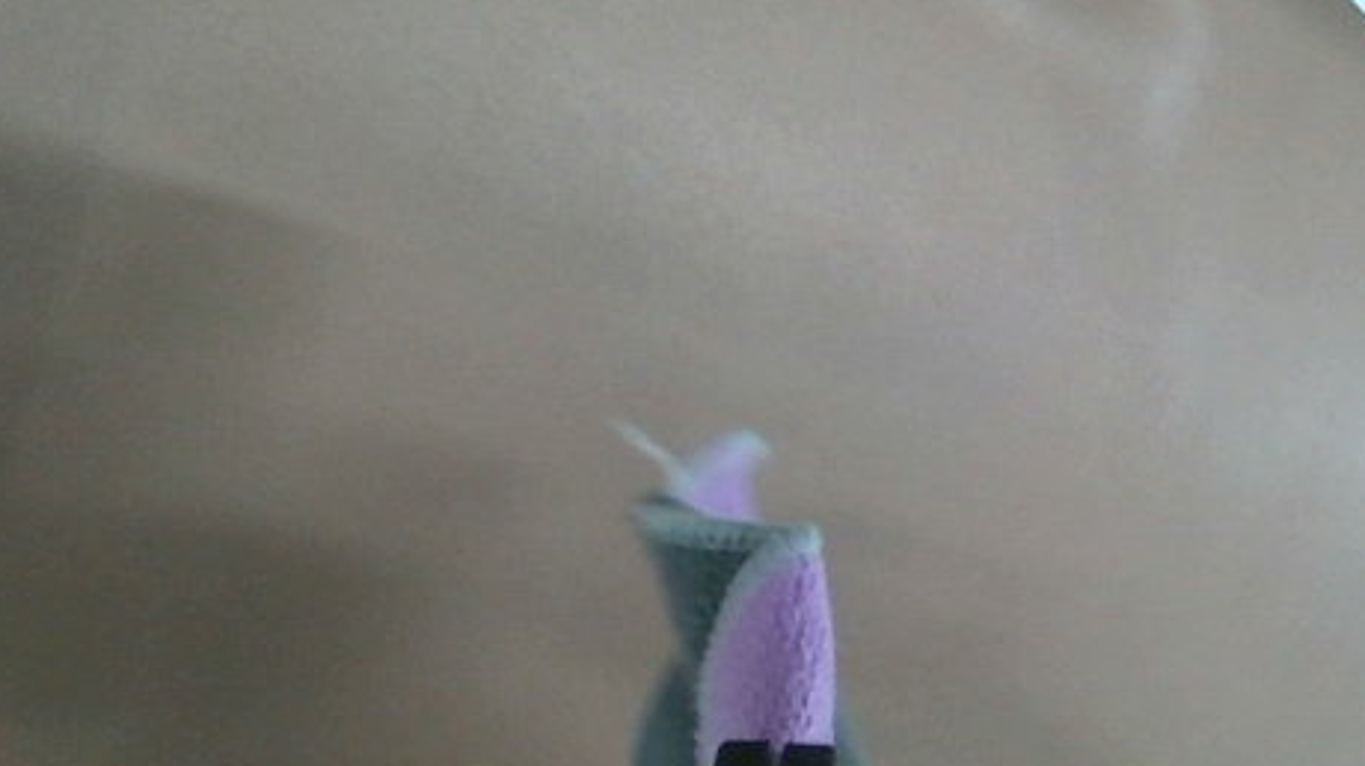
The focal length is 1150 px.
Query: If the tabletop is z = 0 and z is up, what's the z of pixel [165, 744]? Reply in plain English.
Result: Its height is 0.0 cm.
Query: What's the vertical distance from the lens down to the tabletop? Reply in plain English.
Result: The camera is at 42.7 cm.
